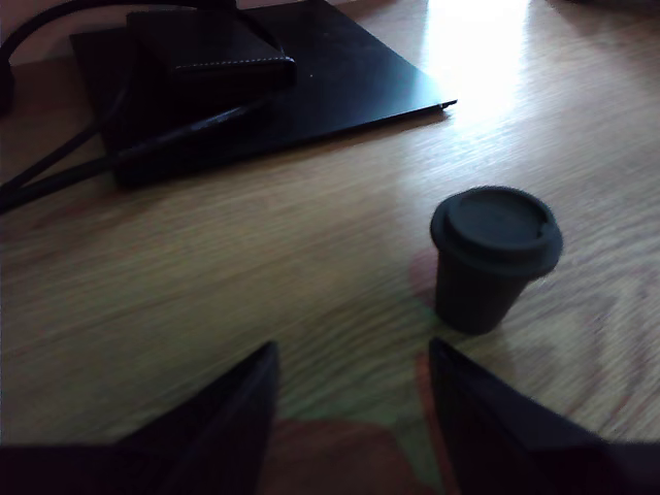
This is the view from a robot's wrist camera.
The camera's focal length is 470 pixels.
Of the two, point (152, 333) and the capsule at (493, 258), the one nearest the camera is the capsule at (493, 258).
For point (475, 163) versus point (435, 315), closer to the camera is point (435, 315).
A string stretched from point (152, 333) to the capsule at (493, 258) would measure 10 cm.
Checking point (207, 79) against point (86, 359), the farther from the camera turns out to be point (207, 79).
